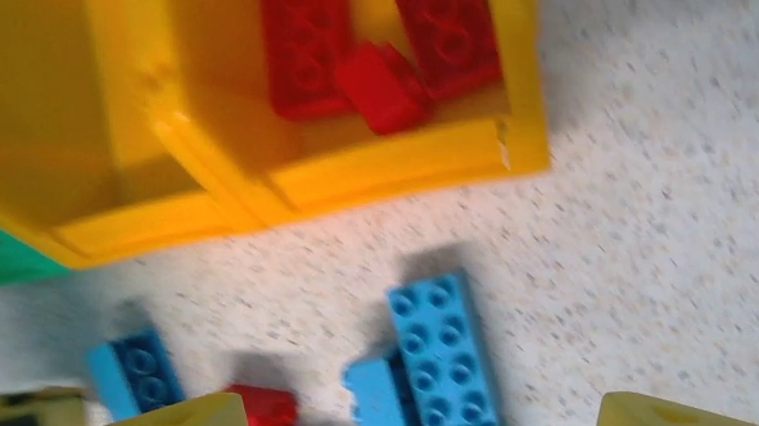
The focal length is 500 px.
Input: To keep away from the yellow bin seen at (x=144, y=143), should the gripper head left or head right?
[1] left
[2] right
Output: 2
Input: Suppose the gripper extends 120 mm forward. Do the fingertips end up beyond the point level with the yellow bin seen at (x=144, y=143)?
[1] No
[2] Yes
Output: 1
